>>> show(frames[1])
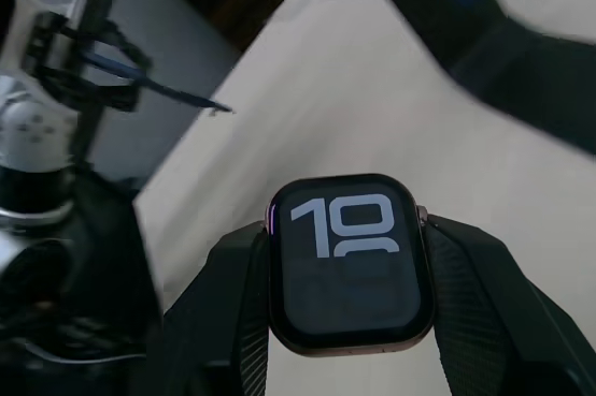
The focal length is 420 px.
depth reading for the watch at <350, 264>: 8.7 cm
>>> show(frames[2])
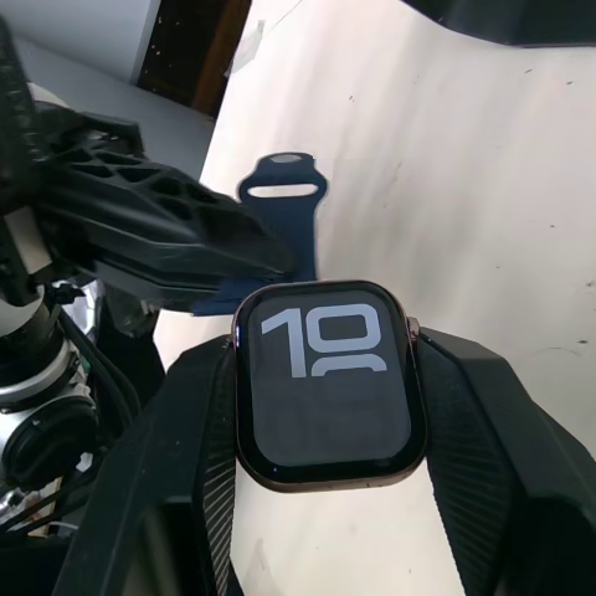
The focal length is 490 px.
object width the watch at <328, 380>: 3.3 cm
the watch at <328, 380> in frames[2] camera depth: 8.8 cm
